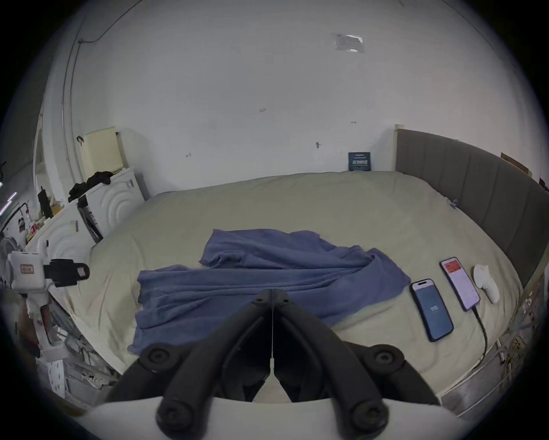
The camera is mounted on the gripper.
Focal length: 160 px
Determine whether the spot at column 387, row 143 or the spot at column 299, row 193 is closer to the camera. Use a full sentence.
Of the spot at column 387, row 143 and the spot at column 299, row 193, the shallower in depth is the spot at column 299, row 193.
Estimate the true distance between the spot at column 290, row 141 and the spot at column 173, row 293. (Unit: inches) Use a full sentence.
The spot at column 173, row 293 lies at a distance from the spot at column 290, row 141 of about 41.5 in.
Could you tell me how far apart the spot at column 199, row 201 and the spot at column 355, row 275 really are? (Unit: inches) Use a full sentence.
The vector from the spot at column 199, row 201 to the spot at column 355, row 275 has a length of 33.7 in.
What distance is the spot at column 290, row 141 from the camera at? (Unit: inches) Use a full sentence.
The distance from the camera to the spot at column 290, row 141 is 39.9 in.
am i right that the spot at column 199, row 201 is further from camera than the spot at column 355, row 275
Yep.
